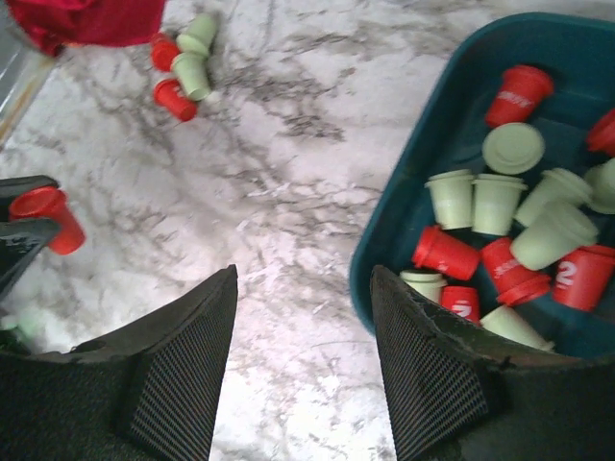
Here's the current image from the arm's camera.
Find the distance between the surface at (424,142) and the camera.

Its depth is about 27.7 cm.

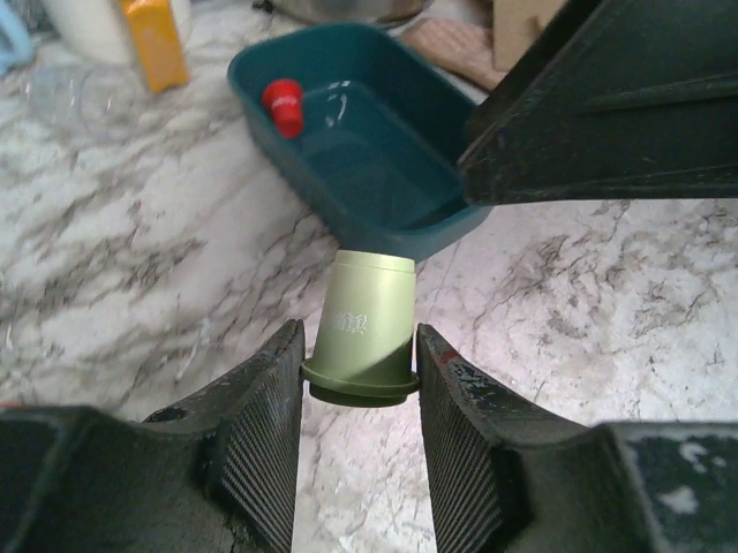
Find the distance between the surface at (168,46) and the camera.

Its depth is about 41.0 cm.

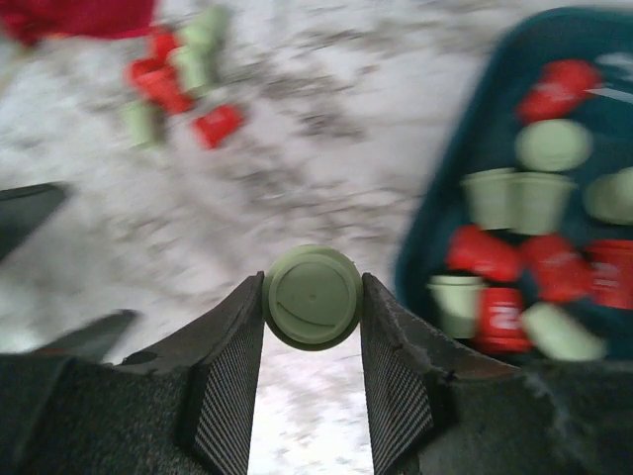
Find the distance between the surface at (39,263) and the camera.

Its depth is about 43.7 cm.

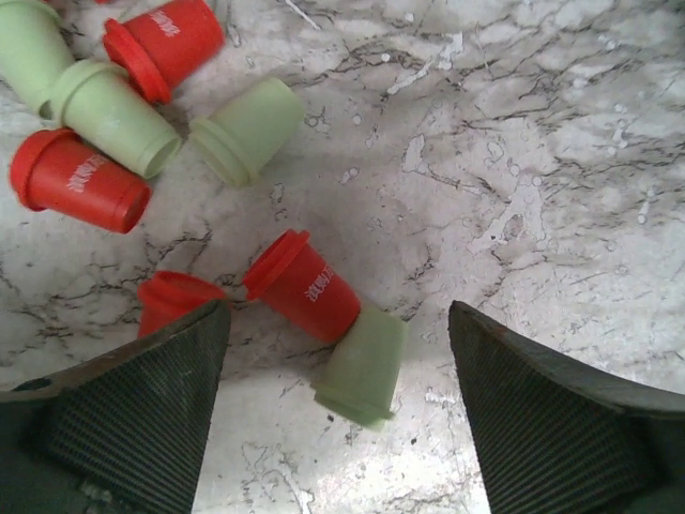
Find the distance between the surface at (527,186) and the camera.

Its depth is about 19.9 cm.

